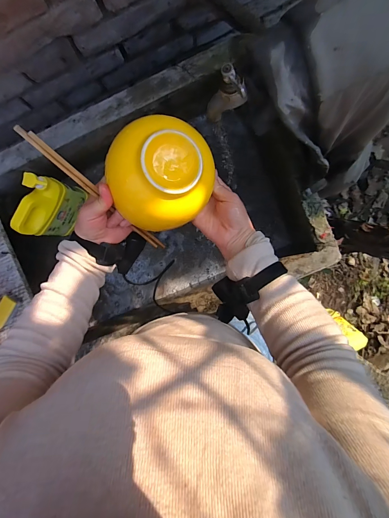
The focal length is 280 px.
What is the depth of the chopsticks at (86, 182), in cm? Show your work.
Edges: (17, 124), (163, 248)
Real size ≈ 27.1 cm
Apparent size = sqrt((163 - 17)^2 + (248 - 124)^2) = 192 px
Distance = focal length * real size / apparent size = 280 * 27.1 / 192 = 39.5 cm
